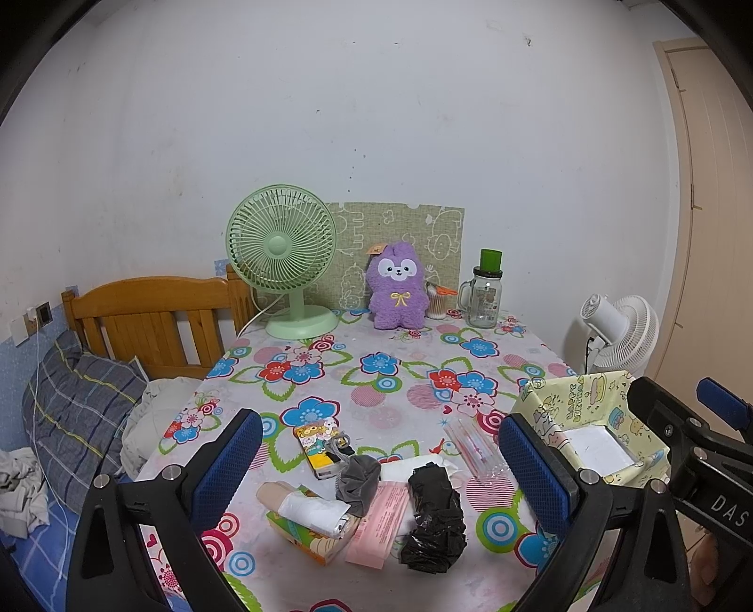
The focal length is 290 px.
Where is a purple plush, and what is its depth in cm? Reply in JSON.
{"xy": [398, 302], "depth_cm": 65.1}
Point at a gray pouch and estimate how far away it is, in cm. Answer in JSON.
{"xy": [359, 477], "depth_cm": 24.0}
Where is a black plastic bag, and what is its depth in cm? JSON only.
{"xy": [435, 544], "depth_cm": 18.6}
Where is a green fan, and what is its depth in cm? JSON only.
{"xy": [281, 230], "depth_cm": 48.1}
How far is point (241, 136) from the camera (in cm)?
58.0
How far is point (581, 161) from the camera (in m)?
0.64
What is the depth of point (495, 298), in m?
0.65
